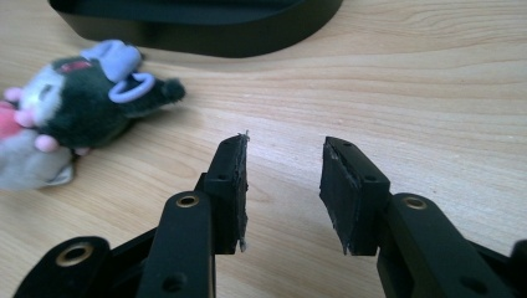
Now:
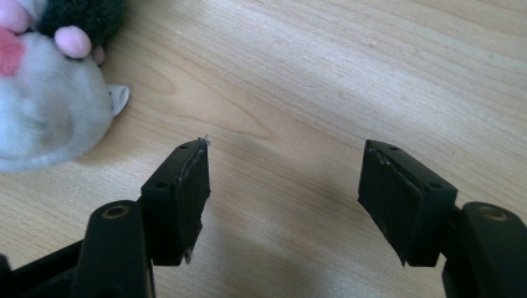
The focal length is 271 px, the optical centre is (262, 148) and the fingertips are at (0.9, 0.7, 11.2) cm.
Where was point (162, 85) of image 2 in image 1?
[187, 172]
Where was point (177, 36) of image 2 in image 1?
[196, 139]
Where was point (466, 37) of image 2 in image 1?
[413, 106]
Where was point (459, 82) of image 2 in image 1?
[417, 136]
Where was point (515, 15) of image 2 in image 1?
[446, 86]
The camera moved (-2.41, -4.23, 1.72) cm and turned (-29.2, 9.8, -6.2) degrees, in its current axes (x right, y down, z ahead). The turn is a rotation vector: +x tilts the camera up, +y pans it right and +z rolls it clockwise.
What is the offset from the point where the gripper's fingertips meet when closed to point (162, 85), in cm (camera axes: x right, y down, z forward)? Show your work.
In image 1: (187, 172)
Lens distortion: small
With the camera's turn undone = (187, 172) rotated by (29.2, -9.8, 6.2) degrees = (128, 10)
Disparity in y = 10 - 85 = -75 px
Pixels from centre = 10 - 148 = -138 px
Depth = (focal length * move down - pixels from centre * move ahead) / disparity = (271 * (-4.23) - (-138) * 1.72) / (-75) = (-1146.33 - (-237.36)) / (-75) = -908.97 / (-75) = 12.1 cm
Right of the camera = (x - centre x) * depth / focal length = (162 - 262) * 12.1 / 271 = -4.5 cm
Down from the camera = (y - centre y) * depth / focal length = (85 - 148) * 12.1 / 271 = -2.8 cm
From the fingertips = (right, down, depth) - fingertips = (-4.5, -2.8, 12.1) - (0.9, 0.7, 11.2) = (-5.4, -3.5, 0.9) cm
Between the fingers? no
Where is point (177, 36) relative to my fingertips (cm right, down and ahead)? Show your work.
In image 1: (196, 139)
Lens distortion: small
With the camera's turn undone = (196, 139) rotated by (29.2, -9.8, 6.2) degrees = (136, -35)
Disparity in y = -35 - 36 = -71 px
Pixels from centre = -35 - 148 = -183 px
Depth = (focal length * move down - pixels from centre * move ahead) / disparity = (271 * (-4.23) - (-183) * 1.72) / (-71) = (-1146.33 - (-314.76)) / (-71) = -831.57 / (-71) = 11.7 cm
Right of the camera = (x - centre x) * depth / focal length = (177 - 262) * 11.7 / 271 = -3.7 cm
Down from the camera = (y - centre y) * depth / focal length = (36 - 148) * 11.7 / 271 = -4.8 cm
From the fingertips = (right, down, depth) - fingertips = (-3.7, -4.8, 11.7) - (0.9, 0.7, 11.2) = (-4.6, -5.5, 0.5) cm
Between the fingers? no
